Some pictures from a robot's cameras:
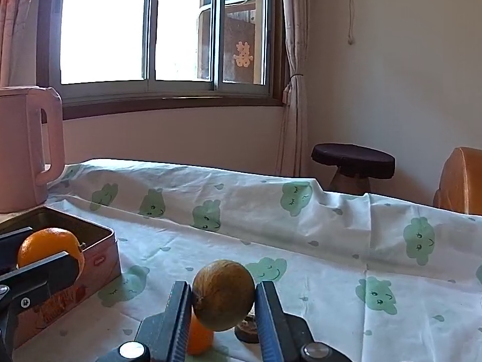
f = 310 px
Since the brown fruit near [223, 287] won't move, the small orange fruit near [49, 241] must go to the right in the image to meet it.
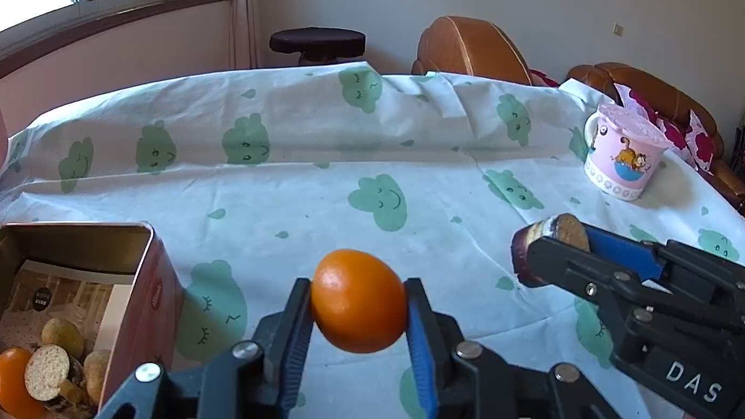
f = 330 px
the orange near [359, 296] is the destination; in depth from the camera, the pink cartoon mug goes closer
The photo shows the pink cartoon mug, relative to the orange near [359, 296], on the right.
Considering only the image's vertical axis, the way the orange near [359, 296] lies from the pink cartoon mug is down.
